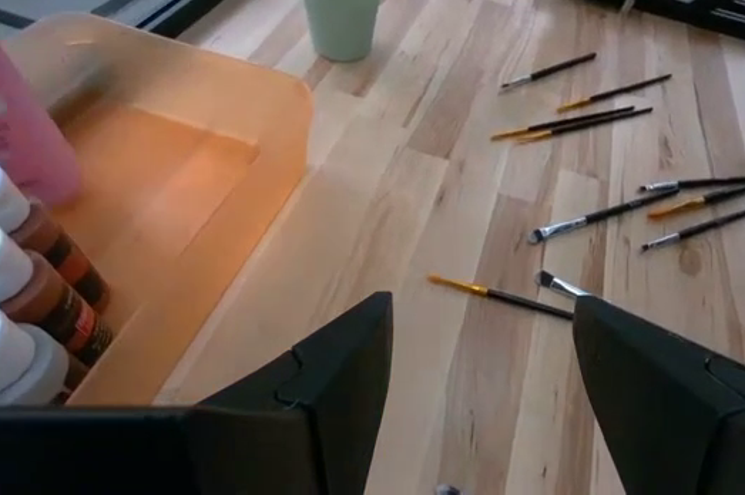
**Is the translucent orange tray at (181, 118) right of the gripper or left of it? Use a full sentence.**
The lateral correction needed for the translucent orange tray at (181, 118) is to the left.

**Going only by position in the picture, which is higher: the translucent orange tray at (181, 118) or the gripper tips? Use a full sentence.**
The translucent orange tray at (181, 118) is higher in the picture.

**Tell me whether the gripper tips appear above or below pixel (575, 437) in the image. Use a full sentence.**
The gripper tips appear above pixel (575, 437) in the image.

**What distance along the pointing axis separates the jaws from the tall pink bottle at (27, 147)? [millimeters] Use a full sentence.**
Projected onto the approach axis, the distance from the fingertips to the tall pink bottle at (27, 147) comes to 164 millimeters.

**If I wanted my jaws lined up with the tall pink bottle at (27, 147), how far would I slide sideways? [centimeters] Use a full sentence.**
To line the gripper up with the tall pink bottle at (27, 147), it needs to move 24.6 centimeters to the left.

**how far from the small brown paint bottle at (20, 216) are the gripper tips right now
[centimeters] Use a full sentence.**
The distance from the fingertips to the small brown paint bottle at (20, 216) is 20.9 centimeters.

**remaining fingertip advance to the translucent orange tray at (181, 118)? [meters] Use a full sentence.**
Only counting the approach direction, the translucent orange tray at (181, 118) is forward of the fingertip plane by 0.266 meters.

